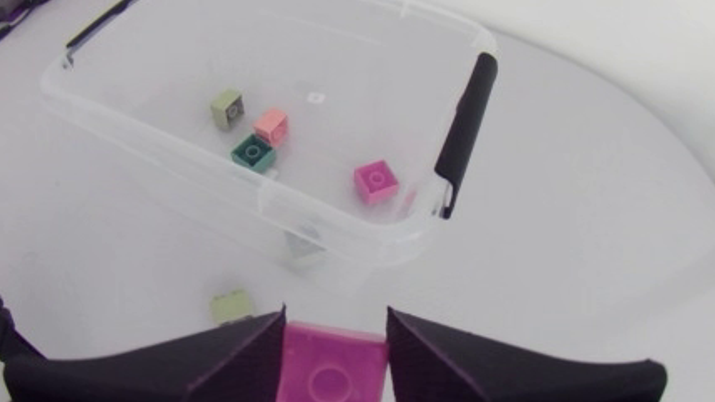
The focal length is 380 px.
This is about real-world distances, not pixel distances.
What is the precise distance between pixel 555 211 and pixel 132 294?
43.3 cm

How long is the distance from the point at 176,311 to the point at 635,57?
2.409 ft

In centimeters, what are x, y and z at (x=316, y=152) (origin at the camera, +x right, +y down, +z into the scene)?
(-4.1, -5.0, 38.5)

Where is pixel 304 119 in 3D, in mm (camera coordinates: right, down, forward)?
(-57, -90, 408)

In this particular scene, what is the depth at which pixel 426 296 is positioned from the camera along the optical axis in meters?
0.318

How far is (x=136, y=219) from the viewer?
1.091 ft

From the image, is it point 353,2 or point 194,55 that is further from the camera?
point 194,55

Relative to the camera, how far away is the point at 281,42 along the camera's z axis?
12.20 inches

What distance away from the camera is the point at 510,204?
14.72 inches

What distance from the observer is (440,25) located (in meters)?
0.245

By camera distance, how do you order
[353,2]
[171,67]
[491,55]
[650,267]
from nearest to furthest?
[491,55] < [353,2] < [171,67] < [650,267]

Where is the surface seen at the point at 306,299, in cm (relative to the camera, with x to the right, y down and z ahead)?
(-4.2, 8.2, 30.9)

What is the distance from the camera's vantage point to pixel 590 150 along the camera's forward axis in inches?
16.86

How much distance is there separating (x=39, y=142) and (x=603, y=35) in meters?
0.849

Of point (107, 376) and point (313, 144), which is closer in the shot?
point (107, 376)

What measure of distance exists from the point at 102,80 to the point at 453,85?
278 millimetres

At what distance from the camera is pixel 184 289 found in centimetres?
30.3

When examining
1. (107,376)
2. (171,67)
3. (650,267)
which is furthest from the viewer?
(650,267)

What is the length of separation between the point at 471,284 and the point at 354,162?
0.165 meters

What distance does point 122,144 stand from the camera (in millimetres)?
179

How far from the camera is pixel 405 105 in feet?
1.011

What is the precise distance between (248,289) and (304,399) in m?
0.227

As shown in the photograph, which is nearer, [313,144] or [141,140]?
[141,140]
